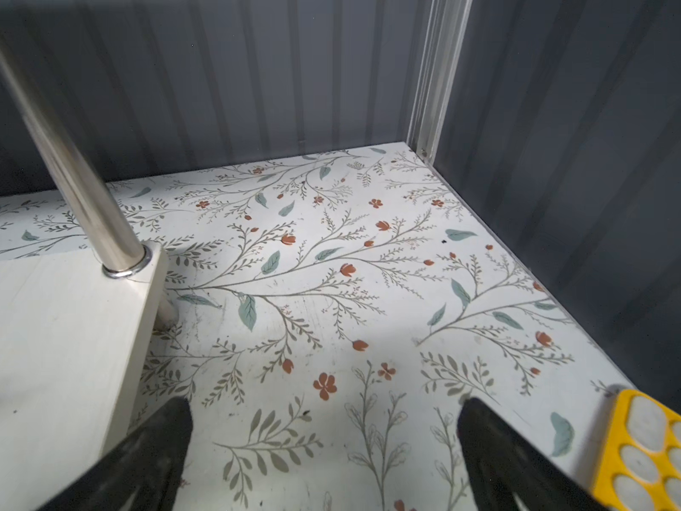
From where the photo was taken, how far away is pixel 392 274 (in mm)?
276

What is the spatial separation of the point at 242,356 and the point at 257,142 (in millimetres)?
315

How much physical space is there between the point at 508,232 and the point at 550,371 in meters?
0.184

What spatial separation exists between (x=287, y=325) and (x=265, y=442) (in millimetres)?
79

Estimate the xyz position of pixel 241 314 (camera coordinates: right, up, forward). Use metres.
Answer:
(-0.085, -0.047, 0.242)

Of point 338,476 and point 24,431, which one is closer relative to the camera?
point 24,431

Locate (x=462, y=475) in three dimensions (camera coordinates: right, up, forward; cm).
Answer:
(7.1, -12.0, 17.4)

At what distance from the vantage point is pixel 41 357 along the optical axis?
144 millimetres

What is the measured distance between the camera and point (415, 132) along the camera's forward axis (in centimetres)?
47.7

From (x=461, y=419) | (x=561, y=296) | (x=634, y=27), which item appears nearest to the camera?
(x=461, y=419)

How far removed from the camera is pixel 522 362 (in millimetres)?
221

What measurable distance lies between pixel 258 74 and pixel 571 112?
0.348 meters

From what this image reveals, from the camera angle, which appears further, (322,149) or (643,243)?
(322,149)

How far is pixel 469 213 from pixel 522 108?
0.371 ft

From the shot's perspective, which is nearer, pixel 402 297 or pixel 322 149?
pixel 402 297

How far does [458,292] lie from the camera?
10.36 inches

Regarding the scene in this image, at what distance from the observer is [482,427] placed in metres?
0.085

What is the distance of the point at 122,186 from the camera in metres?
0.370

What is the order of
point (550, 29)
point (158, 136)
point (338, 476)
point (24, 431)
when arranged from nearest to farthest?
point (24, 431), point (338, 476), point (550, 29), point (158, 136)

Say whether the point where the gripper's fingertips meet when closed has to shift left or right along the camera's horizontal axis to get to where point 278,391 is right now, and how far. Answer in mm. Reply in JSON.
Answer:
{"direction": "left", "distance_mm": 38}

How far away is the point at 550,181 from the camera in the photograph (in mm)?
297

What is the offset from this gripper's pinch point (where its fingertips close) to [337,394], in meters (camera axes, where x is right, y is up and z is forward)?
(0.003, -0.042, 0.106)

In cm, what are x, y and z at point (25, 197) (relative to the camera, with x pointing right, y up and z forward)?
(-41.0, 7.0, 34.9)

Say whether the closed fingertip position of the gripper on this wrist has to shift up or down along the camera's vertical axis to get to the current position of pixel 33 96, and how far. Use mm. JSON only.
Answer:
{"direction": "up", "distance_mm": 115}

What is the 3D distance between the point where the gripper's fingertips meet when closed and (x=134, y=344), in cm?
12.1

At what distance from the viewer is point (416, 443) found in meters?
0.184

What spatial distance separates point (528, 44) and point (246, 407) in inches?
15.75
